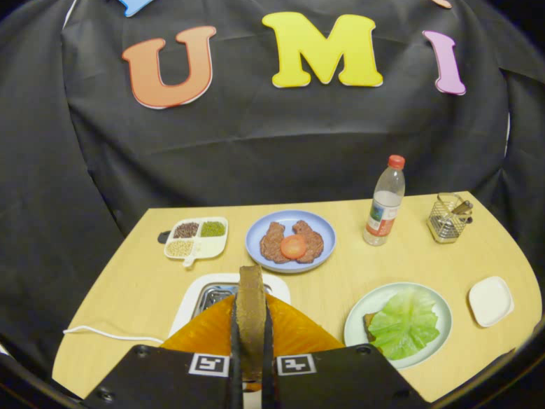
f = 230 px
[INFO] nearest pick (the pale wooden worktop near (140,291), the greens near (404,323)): the greens
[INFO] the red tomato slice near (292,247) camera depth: 18.9in
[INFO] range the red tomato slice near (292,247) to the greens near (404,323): 11.8in
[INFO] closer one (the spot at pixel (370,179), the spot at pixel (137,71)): the spot at pixel (137,71)
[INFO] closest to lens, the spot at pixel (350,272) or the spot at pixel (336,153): the spot at pixel (350,272)
